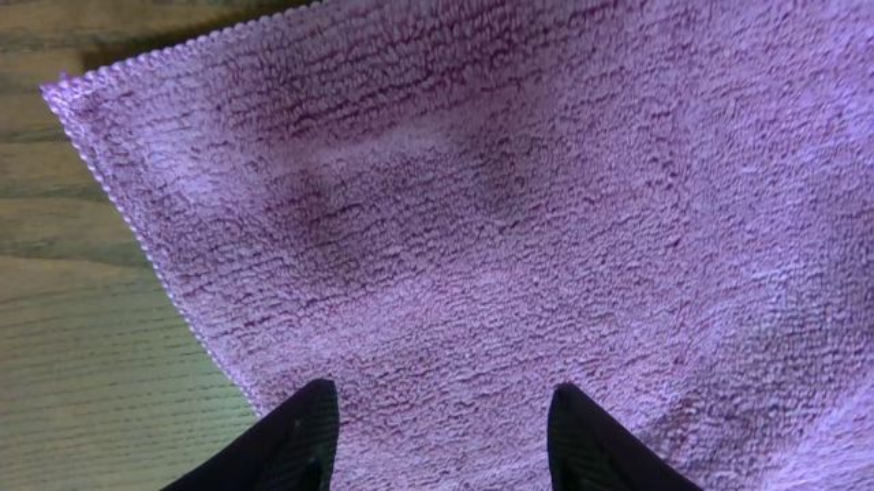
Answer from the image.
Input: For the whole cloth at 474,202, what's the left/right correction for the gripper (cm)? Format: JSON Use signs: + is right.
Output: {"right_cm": 1.1}
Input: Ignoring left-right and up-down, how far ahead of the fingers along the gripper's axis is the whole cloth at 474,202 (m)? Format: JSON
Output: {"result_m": 0.051}
